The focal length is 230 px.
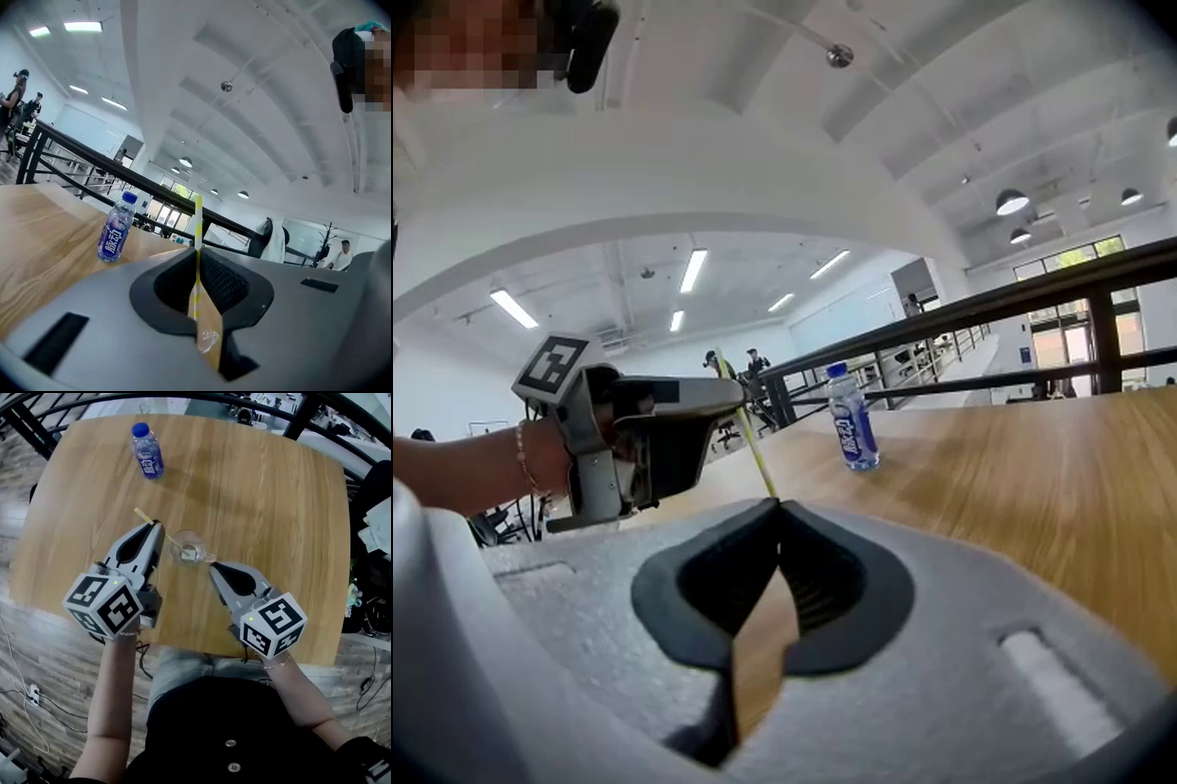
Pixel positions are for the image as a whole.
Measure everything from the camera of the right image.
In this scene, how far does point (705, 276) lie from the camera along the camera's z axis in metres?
3.90

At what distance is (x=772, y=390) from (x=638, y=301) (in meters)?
4.04

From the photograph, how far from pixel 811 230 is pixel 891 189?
2.08 m

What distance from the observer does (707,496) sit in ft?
1.73

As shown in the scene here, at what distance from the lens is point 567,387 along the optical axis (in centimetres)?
12.4

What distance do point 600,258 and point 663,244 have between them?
0.94m

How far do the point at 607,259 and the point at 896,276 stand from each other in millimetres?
5351

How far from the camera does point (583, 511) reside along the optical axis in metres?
0.12

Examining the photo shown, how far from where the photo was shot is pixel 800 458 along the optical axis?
599 mm

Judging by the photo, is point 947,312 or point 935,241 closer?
point 947,312

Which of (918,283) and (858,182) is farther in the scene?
(918,283)

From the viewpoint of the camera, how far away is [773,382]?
4.710 feet

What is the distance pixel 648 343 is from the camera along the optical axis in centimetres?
472.0

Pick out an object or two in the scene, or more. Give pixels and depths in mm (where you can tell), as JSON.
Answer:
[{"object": "bottle", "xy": [851, 418], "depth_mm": 413}, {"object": "straw", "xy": [758, 456]}]

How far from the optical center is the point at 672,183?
1.16 meters

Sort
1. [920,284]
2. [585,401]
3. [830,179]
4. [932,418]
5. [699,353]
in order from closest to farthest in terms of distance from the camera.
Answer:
[585,401], [932,418], [830,179], [920,284], [699,353]

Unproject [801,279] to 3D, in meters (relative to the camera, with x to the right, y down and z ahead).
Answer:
(0.388, -2.601, 5.030)

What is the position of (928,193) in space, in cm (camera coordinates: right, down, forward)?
(255.4, -343.8, 293.9)
